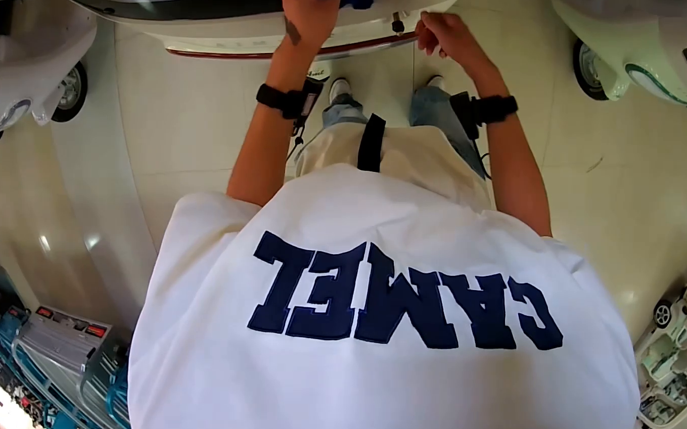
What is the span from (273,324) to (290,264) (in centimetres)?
6.2

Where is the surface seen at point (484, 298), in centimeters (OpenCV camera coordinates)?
(11.8, 7.3, 23.7)

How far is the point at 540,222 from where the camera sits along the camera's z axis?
14.64 inches

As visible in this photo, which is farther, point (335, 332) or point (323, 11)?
point (323, 11)

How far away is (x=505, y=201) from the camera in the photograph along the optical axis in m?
0.40

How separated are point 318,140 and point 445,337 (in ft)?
1.24

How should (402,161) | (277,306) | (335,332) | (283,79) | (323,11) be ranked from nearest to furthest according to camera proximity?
(335,332)
(277,306)
(323,11)
(283,79)
(402,161)

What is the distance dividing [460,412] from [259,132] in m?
0.35

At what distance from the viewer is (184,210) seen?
348 millimetres

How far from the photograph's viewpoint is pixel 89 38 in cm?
94.5

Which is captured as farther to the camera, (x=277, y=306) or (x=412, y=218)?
(x=412, y=218)

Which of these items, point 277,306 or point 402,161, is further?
point 402,161

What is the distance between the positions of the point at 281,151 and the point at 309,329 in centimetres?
24.6

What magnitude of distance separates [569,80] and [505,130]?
1.53 meters

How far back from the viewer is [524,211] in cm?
38.1

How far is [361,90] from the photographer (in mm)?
1422

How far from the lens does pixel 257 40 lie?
1.761 feet

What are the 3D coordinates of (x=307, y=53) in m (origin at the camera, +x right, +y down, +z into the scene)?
(-0.043, -0.187, 0.326)

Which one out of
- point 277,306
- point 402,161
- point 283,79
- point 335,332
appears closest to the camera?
point 335,332

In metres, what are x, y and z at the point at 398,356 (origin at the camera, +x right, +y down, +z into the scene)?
(0.034, 0.092, 0.182)

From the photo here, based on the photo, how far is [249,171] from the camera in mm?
373

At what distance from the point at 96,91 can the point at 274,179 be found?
6.164 feet

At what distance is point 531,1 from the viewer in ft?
3.17
